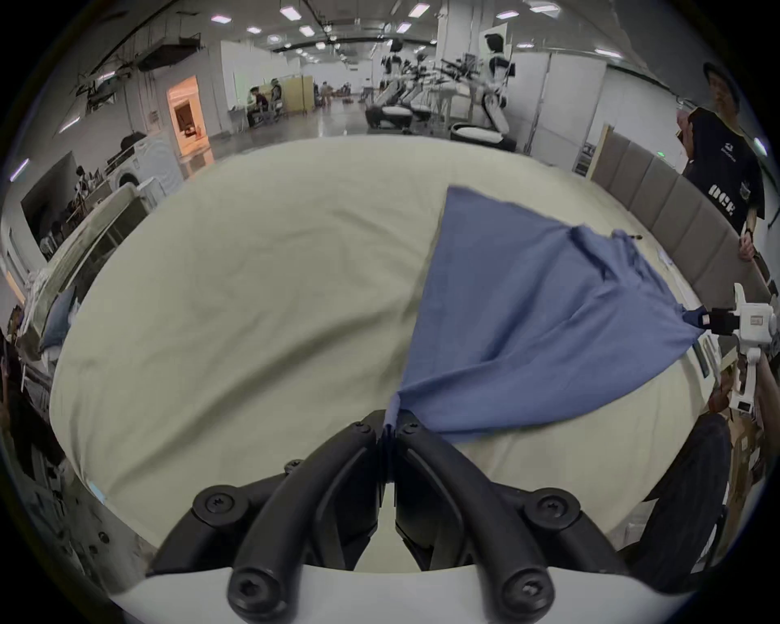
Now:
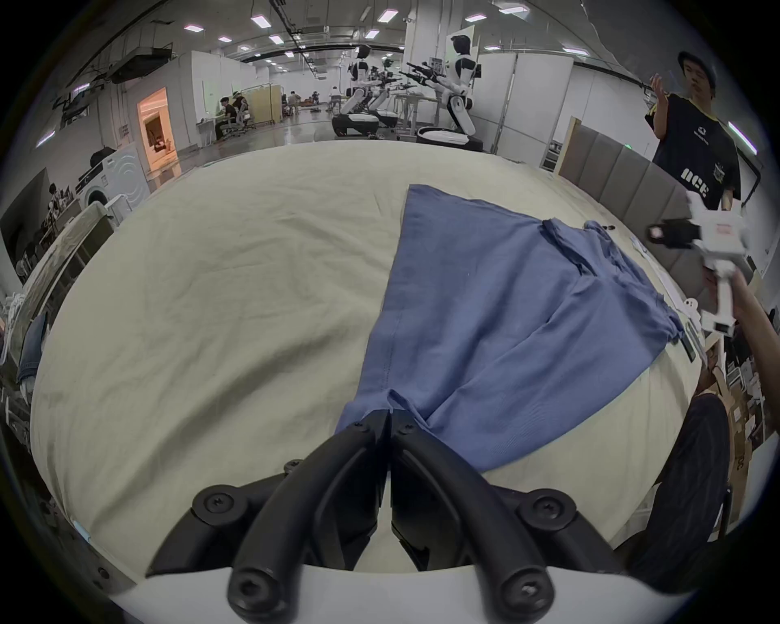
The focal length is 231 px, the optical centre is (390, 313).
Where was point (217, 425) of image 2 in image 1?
[268, 387]
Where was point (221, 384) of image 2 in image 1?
[274, 352]
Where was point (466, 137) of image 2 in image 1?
[500, 135]
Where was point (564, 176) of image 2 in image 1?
[595, 181]
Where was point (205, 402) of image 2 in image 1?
[258, 367]
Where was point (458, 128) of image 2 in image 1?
[491, 126]
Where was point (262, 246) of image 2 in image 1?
[311, 233]
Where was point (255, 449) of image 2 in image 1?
[304, 409]
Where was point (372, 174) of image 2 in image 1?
[411, 172]
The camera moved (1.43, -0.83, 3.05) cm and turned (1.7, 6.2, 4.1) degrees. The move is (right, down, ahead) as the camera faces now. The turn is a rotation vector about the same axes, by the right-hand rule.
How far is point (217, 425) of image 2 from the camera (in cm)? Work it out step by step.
In image 1: (268, 387)
Lens distortion: too large to triangulate
Estimated depth ≈ 13.1 cm
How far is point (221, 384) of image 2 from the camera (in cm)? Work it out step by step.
In image 1: (274, 352)
Lens distortion: too large to triangulate
Estimated depth ≈ 15.0 cm
